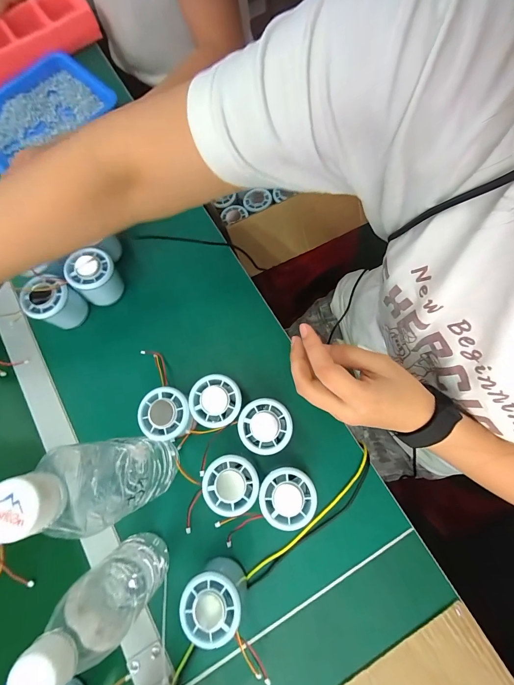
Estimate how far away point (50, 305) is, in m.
0.378
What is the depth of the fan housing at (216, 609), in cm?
31.4
